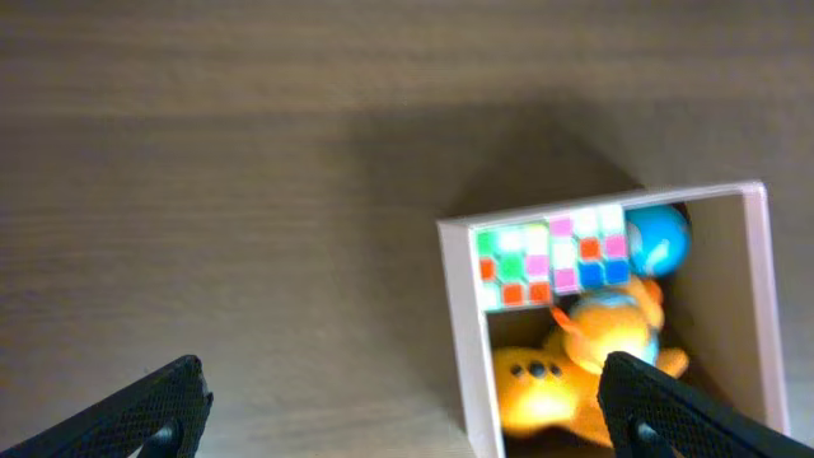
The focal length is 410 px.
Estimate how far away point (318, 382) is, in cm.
33.6
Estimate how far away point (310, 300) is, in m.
0.333
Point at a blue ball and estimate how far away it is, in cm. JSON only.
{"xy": [656, 223], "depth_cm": 29.2}
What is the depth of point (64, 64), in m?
0.308
